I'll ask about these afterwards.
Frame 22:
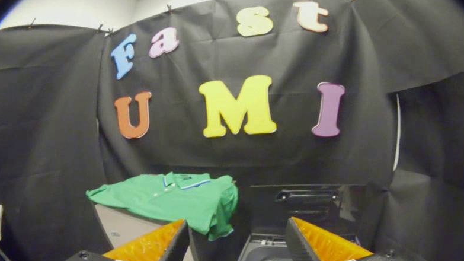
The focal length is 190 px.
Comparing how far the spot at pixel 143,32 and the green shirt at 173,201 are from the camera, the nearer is the green shirt at 173,201.
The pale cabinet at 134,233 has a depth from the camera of 369mm.
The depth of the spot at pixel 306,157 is 850mm.
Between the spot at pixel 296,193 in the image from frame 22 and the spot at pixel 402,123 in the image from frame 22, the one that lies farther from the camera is the spot at pixel 402,123 in the image from frame 22.
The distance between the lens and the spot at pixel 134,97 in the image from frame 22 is 1075mm.
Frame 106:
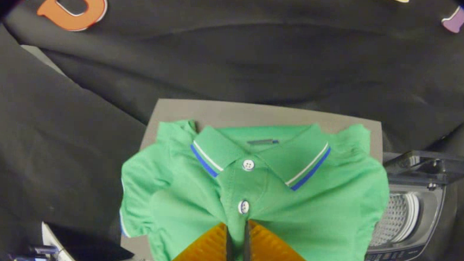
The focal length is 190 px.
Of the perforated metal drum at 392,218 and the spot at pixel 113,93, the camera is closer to the perforated metal drum at 392,218.
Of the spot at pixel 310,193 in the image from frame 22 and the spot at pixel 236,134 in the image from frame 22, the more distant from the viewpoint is the spot at pixel 236,134 in the image from frame 22.
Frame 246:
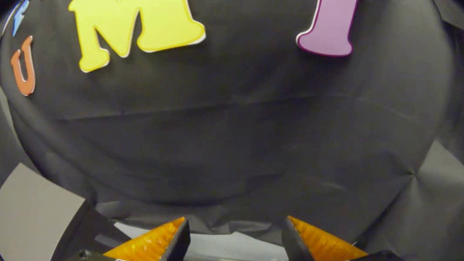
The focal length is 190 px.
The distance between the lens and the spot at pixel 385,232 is 364mm.
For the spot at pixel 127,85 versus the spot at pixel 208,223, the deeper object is the spot at pixel 208,223.
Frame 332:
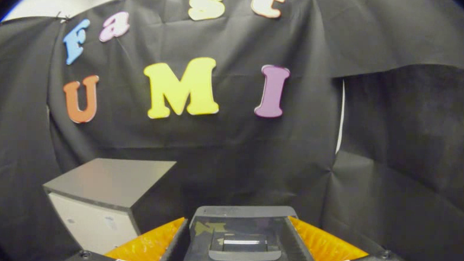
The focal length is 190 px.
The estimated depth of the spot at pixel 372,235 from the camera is 493mm.
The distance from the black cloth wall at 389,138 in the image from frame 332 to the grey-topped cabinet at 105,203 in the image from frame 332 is 895mm.
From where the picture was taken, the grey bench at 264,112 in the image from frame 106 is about 253mm away.
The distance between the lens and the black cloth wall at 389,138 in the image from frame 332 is 523mm.
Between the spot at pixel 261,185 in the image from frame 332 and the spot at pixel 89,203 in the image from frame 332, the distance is 863mm.
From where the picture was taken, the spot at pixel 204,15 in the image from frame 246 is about 310mm away.
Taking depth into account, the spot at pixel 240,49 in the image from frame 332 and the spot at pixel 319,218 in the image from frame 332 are 1069mm apart.
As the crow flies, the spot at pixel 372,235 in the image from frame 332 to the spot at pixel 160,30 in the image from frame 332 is 1487mm.
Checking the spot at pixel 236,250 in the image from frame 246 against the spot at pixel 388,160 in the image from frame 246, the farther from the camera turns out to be the spot at pixel 236,250 in the image from frame 246.
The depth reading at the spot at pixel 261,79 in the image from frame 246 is 410mm.
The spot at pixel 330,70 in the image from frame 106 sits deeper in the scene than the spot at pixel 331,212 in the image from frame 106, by 439mm.
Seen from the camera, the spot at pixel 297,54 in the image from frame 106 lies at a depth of 517mm.
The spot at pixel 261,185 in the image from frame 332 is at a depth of 1002mm.
